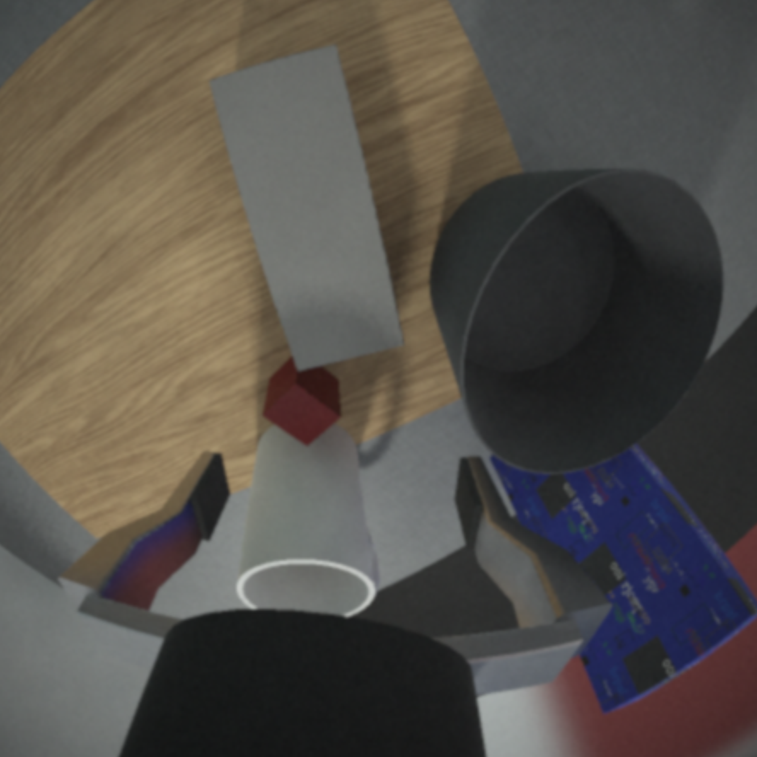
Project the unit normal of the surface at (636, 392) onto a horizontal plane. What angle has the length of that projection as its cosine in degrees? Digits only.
6

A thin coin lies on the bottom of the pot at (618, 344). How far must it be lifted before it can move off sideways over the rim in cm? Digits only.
8.8

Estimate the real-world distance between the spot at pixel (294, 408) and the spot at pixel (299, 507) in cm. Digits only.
5.3

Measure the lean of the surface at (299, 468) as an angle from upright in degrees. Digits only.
0

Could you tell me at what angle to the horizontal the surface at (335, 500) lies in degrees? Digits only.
90

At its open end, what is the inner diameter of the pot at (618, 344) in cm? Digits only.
14.9

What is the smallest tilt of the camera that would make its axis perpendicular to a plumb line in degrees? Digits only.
58

